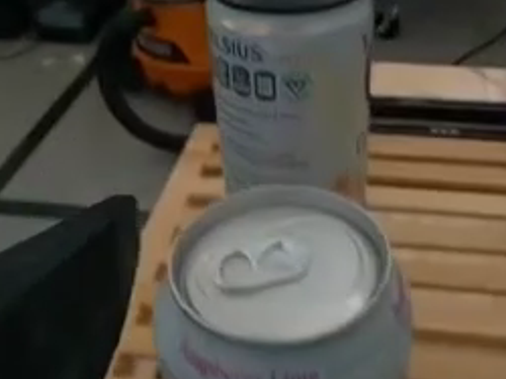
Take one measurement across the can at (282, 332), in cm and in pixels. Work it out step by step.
Real span ≈ 6.0 cm
Opposite edges: (156, 332), (409, 332)
Span in the image = 409 - 156 = 253 px
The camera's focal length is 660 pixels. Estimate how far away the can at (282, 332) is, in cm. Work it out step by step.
Distance from the camera = focal length * real span / span in the image = 660 * 6.0 / 253 = 15.7 cm
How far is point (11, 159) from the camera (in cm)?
216.3
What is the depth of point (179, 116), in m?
2.288
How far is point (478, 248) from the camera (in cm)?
33.1
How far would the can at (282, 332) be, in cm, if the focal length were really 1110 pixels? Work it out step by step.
Distance from the camera = focal length * real span / span in the image = 1110 * 6.0 / 253 = 26.3 cm
